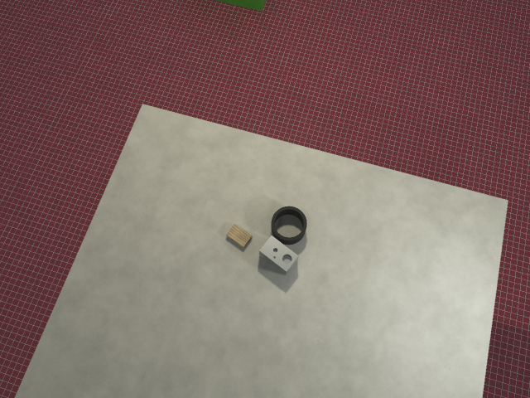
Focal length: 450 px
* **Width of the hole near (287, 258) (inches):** 0.9
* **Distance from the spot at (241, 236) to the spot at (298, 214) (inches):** 6.4
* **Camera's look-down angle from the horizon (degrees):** 71
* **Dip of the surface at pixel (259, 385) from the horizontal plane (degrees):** 0
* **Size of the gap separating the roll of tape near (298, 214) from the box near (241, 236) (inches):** 2.1
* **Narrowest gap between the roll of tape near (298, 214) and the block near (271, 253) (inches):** 0.3
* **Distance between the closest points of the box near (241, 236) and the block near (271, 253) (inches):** 1.7
